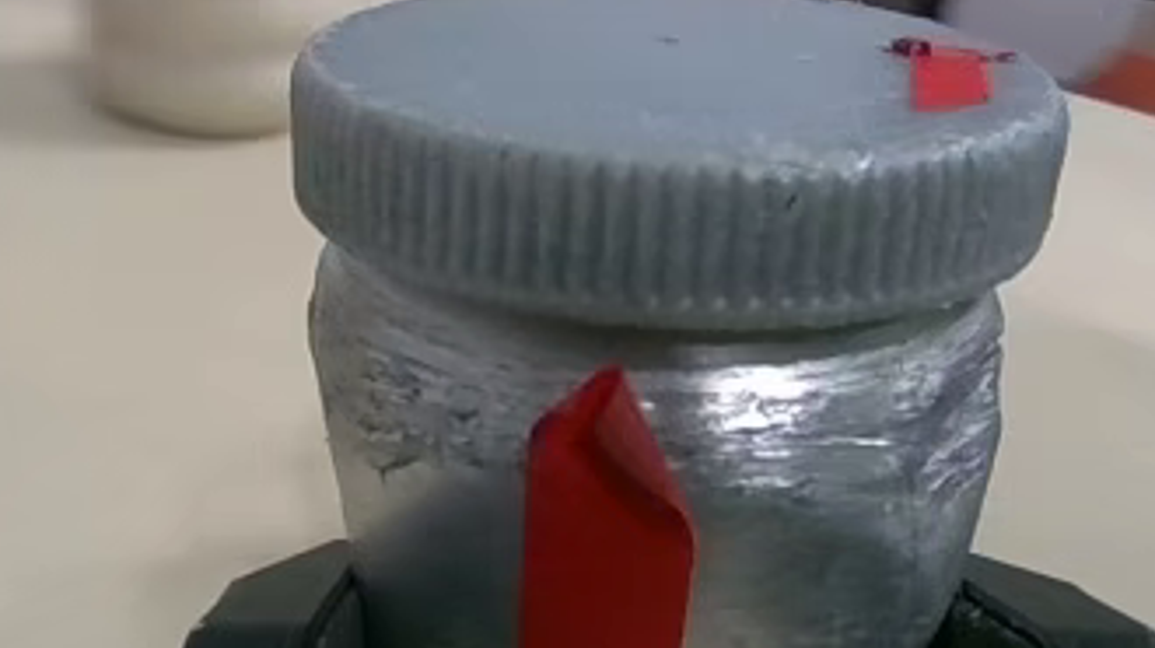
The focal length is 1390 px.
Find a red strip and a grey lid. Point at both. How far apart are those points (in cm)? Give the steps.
Red strip: pixel (603, 516), depth ≈ 7.4 cm
Grey lid: pixel (652, 155), depth ≈ 6.7 cm
Difference in the image plane ≈ 1.8 cm
Depth difference = 7.4 - 6.7 = 0.7 cm
Straight-line distance = sqrt(difference in the image plane^2 + depth difference^2) = sqrt(1.8^2 + 0.7^2) = 1.9 cm
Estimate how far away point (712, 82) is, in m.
0.080
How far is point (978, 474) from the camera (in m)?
0.082
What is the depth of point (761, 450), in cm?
7.3
